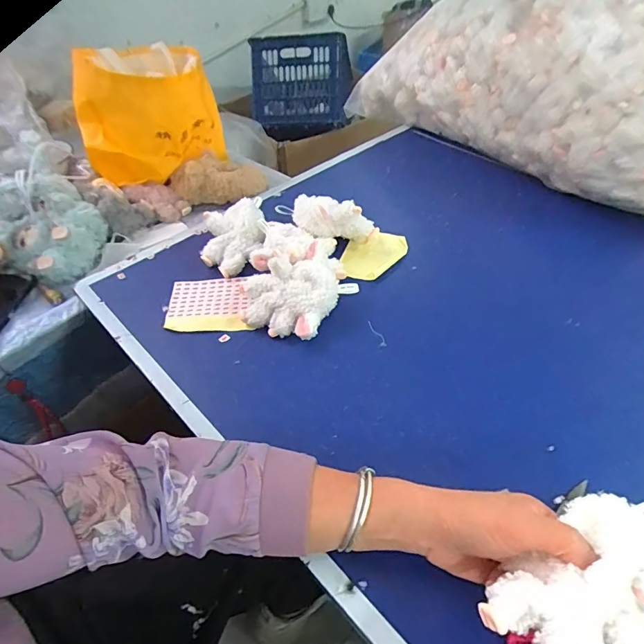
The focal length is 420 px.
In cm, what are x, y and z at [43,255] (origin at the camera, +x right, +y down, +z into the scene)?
(-41.0, -9.8, 62.1)

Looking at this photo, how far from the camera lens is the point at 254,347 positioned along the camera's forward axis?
0.528 meters

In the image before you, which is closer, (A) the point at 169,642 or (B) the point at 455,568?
(B) the point at 455,568

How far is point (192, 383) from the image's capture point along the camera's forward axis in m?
0.487

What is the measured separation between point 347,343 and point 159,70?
600 millimetres

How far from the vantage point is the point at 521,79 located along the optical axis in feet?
2.282

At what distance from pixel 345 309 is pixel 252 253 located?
6.03 inches

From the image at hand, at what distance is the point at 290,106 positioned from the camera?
58.91 inches

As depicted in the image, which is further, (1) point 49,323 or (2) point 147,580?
(1) point 49,323

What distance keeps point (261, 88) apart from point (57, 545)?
4.945 ft

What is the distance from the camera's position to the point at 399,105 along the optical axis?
3.067ft

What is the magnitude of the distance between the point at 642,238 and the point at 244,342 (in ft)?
2.127

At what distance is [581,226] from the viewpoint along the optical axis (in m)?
0.716

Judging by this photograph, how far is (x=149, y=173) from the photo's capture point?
0.753 meters

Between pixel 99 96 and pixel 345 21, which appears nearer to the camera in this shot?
pixel 99 96

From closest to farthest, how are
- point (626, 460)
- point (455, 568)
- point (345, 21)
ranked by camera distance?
point (455, 568) < point (626, 460) < point (345, 21)

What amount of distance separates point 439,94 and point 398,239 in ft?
1.198

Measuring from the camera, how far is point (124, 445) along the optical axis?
345 mm

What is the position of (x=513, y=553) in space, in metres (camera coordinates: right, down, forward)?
(0.133, 0.161, 0.293)

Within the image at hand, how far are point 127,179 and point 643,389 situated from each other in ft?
2.764

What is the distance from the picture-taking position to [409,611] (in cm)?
34.1

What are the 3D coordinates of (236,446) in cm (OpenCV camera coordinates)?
(-7.6, 11.1, 37.8)

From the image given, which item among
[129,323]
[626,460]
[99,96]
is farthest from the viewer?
[99,96]
